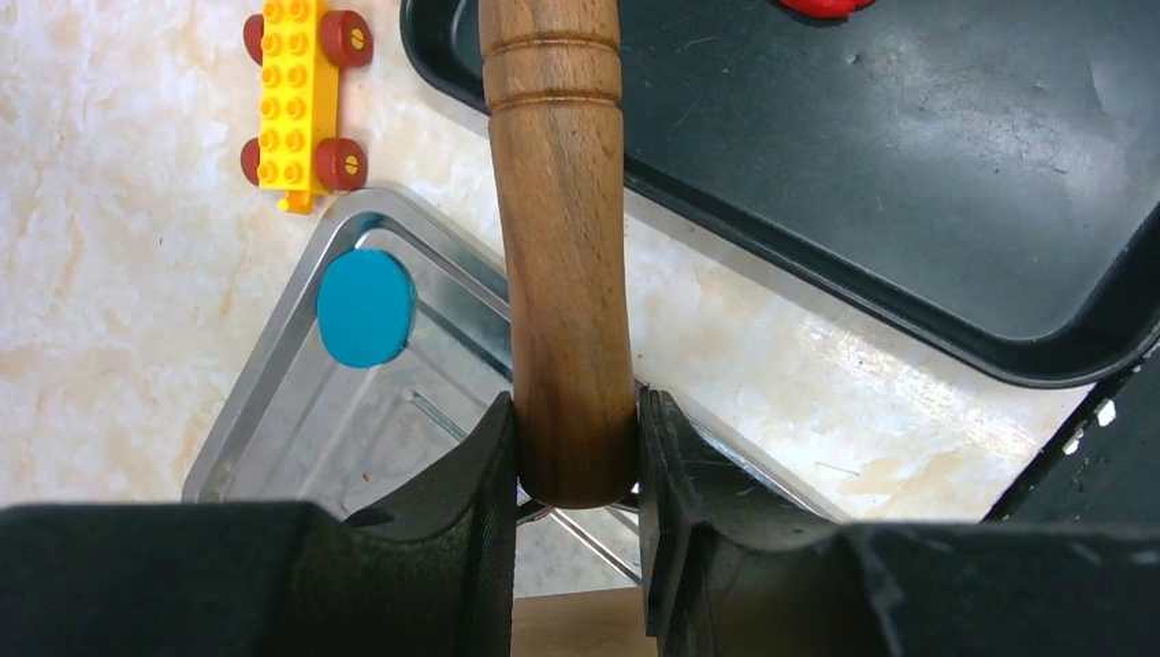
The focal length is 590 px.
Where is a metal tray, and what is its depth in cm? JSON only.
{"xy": [327, 431], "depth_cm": 34.0}
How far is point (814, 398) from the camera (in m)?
0.266
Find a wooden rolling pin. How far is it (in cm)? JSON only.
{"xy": [549, 40], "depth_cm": 11.0}
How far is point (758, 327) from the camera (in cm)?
27.0
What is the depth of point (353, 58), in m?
0.305
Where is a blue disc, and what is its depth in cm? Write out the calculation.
Location: (368, 288)
Opposite edges: (366, 249), (366, 367)
Size in pixels = 367 - 249 = 118 px
True size ≈ 6.4 cm
Depth = focal length * true size / size in pixels = 590 * 6.4 / 118 = 32.0 cm
